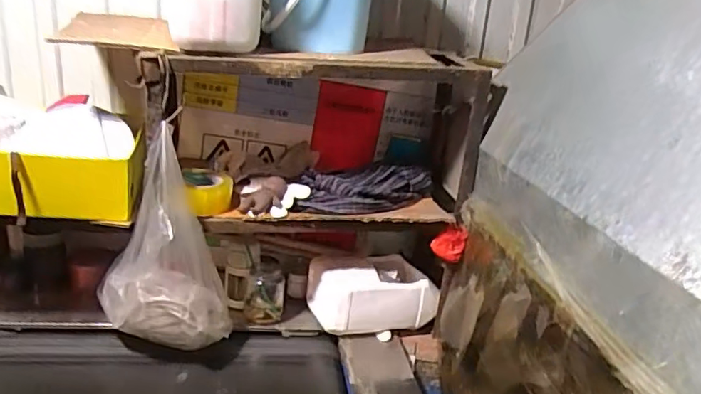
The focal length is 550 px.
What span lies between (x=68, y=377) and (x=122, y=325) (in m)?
0.131

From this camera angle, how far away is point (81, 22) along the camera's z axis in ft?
3.310

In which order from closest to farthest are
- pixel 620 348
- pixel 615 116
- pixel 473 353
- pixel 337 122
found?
pixel 620 348 < pixel 615 116 < pixel 473 353 < pixel 337 122

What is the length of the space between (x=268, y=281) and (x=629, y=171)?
28.85 inches

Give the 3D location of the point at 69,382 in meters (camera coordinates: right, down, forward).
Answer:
(-0.508, 0.336, 0.999)

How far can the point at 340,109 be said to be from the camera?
121.1 cm

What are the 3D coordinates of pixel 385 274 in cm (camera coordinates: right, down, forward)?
(7.3, 16.5, 117.0)

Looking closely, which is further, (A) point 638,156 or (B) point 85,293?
(B) point 85,293

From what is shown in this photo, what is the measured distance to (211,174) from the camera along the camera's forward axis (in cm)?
108.1

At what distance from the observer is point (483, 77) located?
104.0 cm

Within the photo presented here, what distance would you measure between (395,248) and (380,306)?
222 millimetres

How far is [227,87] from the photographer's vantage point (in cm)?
117.2

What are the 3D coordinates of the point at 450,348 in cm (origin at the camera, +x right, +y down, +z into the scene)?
(20.9, 31.8, 115.6)

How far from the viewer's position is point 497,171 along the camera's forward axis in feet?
3.219

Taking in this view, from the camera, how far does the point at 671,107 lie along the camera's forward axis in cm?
67.1

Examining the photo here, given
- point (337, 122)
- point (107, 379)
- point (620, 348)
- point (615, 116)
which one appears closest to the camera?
point (620, 348)

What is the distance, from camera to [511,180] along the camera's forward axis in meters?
0.934

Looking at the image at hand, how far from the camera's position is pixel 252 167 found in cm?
117.7

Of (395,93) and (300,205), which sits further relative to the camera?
(395,93)

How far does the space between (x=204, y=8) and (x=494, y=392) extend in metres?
0.914

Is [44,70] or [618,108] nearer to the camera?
[618,108]

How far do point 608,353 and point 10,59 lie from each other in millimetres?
1158

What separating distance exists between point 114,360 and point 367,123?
0.706 m
